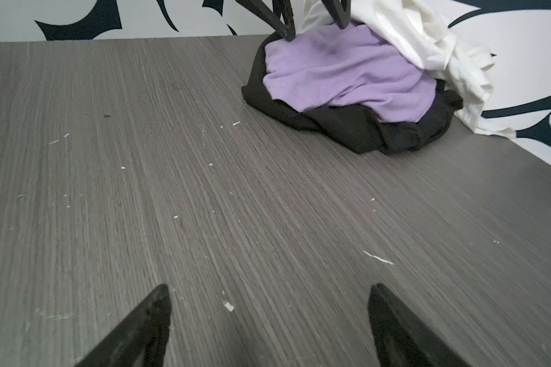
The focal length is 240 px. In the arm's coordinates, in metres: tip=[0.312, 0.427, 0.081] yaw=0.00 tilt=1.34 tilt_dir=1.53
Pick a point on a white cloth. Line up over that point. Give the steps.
White cloth: at (387, 6)
Spot straight below the gripper: (252, 345)
Gap right in the picture ≈ 0.141 m
Gap up in the picture ≈ 0.308 m
Picture right, in the arm's axes = (cos(yaw), sin(yaw)) = (cos(0.00), sin(0.00)) = (1.000, 0.000)
Picture up, in the arm's axes = (-sin(yaw), cos(yaw)) = (0.000, 1.000)
Move = gap right * picture right + gap up * picture up = 0.141 * (1.000, 0.000) + 0.308 * (0.000, 1.000) = (0.141, 0.308) m
New position = tip + move = (0.312, 0.427) + (0.141, 0.308) = (0.453, 0.735) m
Length of the move = sqrt(0.141^2 + 0.308^2) = 0.339 m
Already lined up (within 0.02 m)? 0.339 >= 0.02, so no
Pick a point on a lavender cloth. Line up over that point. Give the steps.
Lavender cloth: at (337, 68)
Spot straight below the gripper: (252, 345)
Gap right in the picture ≈ 0.077 m
Gap up in the picture ≈ 0.234 m
Picture right, in the arm's axes = (cos(yaw), sin(yaw)) = (cos(0.00), sin(0.00)) = (1.000, 0.000)
Picture up, in the arm's axes = (-sin(yaw), cos(yaw)) = (0.000, 1.000)
Move = gap right * picture right + gap up * picture up = 0.077 * (1.000, 0.000) + 0.234 * (0.000, 1.000) = (0.077, 0.234) m
New position = tip + move = (0.312, 0.427) + (0.077, 0.234) = (0.389, 0.661) m
Length of the move = sqrt(0.077^2 + 0.234^2) = 0.246 m
Already lined up (within 0.02 m)? 0.246 >= 0.02, so no
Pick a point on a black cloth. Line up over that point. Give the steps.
Black cloth: at (351, 125)
Spot straight below the gripper: (252, 345)
Gap right in the picture ≈ 0.093 m
Gap up in the picture ≈ 0.179 m
Picture right, in the arm's axes = (cos(yaw), sin(yaw)) = (cos(0.00), sin(0.00)) = (1.000, 0.000)
Picture up, in the arm's axes = (-sin(yaw), cos(yaw)) = (0.000, 1.000)
Move = gap right * picture right + gap up * picture up = 0.093 * (1.000, 0.000) + 0.179 * (0.000, 1.000) = (0.093, 0.179) m
New position = tip + move = (0.312, 0.427) + (0.093, 0.179) = (0.405, 0.606) m
Length of the move = sqrt(0.093^2 + 0.179^2) = 0.202 m
Already lined up (within 0.02 m)? 0.202 >= 0.02, so no
